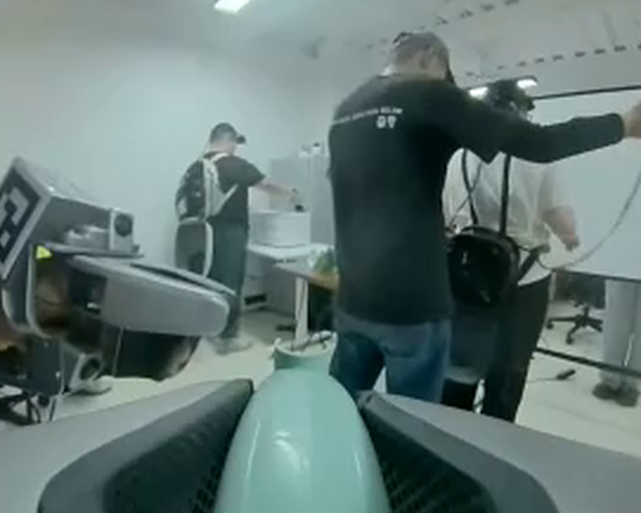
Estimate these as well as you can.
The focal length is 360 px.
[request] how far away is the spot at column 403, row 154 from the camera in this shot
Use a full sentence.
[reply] The depth of the spot at column 403, row 154 is 113 centimetres.
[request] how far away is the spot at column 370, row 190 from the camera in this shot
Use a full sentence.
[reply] The depth of the spot at column 370, row 190 is 121 centimetres.
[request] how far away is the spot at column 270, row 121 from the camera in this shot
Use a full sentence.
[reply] The depth of the spot at column 270, row 121 is 459 centimetres.
